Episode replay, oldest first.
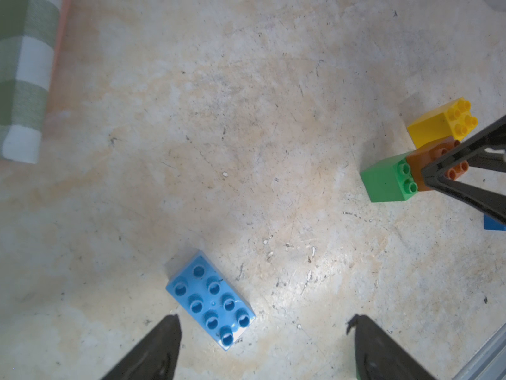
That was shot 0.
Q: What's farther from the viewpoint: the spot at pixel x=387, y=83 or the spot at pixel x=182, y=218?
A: The spot at pixel x=387, y=83
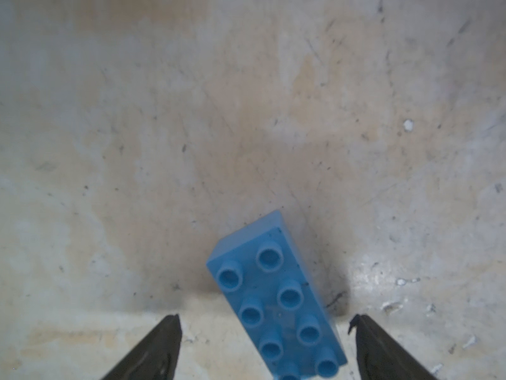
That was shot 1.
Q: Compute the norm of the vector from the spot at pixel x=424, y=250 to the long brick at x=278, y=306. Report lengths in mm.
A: 67 mm
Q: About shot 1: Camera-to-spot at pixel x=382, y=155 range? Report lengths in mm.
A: 81 mm
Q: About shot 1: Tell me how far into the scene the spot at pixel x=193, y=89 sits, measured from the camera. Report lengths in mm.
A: 83 mm
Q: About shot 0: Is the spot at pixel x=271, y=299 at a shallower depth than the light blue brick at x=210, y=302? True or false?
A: False
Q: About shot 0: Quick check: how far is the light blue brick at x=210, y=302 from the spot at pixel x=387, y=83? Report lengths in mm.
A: 260 mm
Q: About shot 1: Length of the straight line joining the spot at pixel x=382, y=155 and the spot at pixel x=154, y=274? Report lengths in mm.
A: 110 mm
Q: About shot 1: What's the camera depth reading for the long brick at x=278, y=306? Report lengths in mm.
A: 76 mm
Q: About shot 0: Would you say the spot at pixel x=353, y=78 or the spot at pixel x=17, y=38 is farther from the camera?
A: The spot at pixel x=353, y=78
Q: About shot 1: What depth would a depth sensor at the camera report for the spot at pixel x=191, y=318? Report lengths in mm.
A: 103 mm
